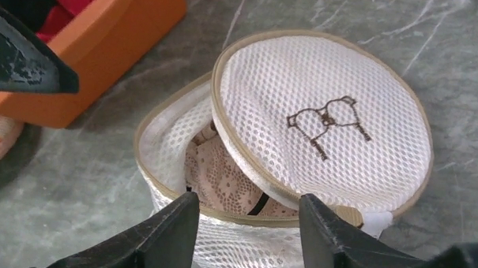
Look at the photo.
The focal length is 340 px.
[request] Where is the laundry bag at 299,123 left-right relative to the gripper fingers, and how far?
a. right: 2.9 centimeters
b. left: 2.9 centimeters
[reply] a.
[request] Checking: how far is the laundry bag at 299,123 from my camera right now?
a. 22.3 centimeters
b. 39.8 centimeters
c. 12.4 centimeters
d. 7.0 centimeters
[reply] a.
